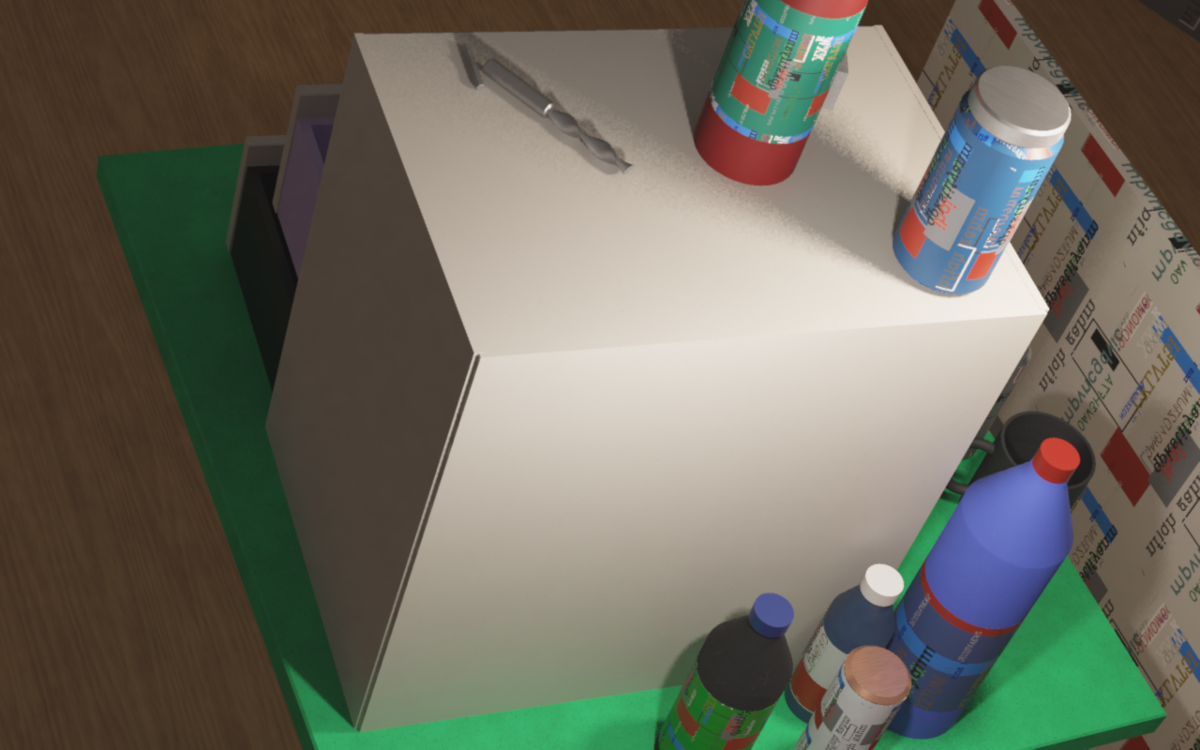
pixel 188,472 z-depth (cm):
285
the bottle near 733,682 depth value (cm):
159
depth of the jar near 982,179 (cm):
142
